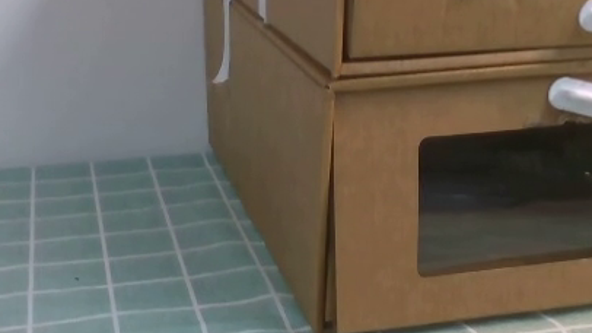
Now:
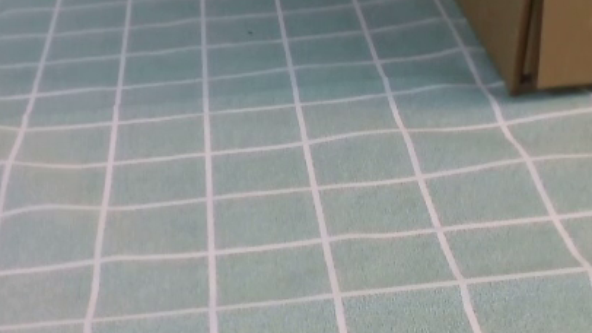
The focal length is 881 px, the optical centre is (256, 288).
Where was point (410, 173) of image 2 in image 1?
out of view
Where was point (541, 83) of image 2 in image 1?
[341, 331]
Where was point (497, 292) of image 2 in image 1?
out of view
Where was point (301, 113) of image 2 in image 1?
out of view
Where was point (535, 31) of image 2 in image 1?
[331, 286]
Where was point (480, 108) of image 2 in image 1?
out of view
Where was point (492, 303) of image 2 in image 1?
out of view
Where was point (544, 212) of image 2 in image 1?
out of view
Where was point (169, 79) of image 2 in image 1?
out of view
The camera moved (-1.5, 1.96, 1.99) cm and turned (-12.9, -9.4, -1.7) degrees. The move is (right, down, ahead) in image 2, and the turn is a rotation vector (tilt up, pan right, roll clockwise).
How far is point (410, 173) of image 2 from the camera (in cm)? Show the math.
In image 1: out of view, so can't triangulate
Depth ~ 39.2 cm
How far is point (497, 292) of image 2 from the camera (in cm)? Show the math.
In image 1: out of view, so can't triangulate
Depth ~ 32.7 cm
